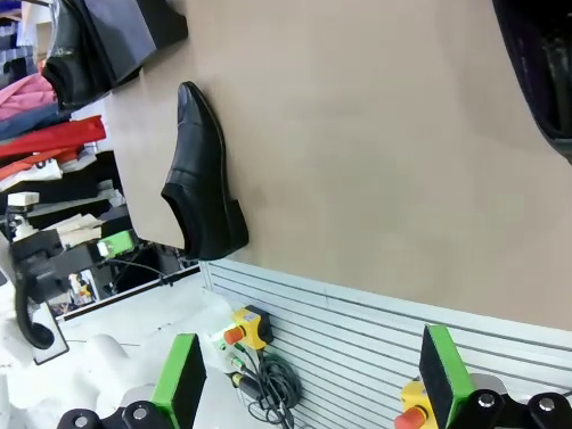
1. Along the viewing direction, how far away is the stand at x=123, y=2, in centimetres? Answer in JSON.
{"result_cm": 57.3}
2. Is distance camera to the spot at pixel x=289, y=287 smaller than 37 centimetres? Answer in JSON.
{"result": false}
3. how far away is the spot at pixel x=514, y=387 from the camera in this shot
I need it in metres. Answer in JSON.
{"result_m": 0.476}
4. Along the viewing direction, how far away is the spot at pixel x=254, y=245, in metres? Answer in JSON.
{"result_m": 0.626}
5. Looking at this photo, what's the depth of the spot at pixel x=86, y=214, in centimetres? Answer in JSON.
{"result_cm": 202.4}
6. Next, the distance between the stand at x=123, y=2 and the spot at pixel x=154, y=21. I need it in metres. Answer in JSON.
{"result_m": 0.075}
